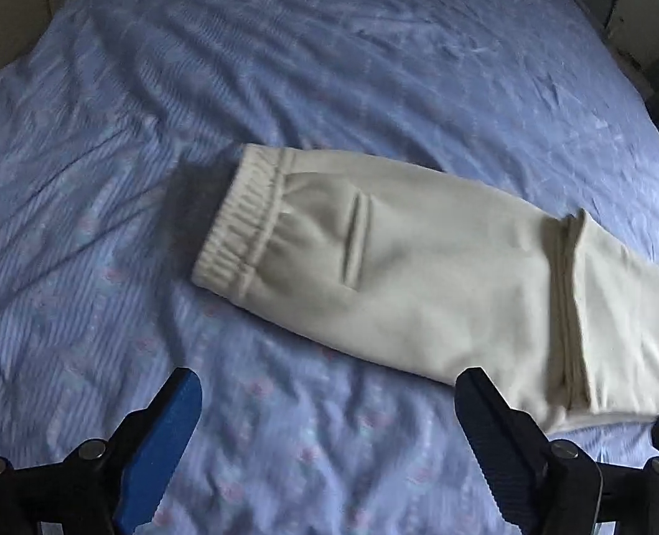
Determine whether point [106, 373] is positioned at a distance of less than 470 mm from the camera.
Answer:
yes
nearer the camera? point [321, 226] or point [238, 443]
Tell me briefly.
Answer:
point [238, 443]
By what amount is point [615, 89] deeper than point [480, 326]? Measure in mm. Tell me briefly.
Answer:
The gap is 505 mm.
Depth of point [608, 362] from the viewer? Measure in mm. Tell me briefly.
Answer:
Roughly 364 mm.
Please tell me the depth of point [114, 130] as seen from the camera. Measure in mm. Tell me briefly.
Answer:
About 351 mm from the camera.
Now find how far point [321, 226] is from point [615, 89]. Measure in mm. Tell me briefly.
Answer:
Approximately 1144 mm.
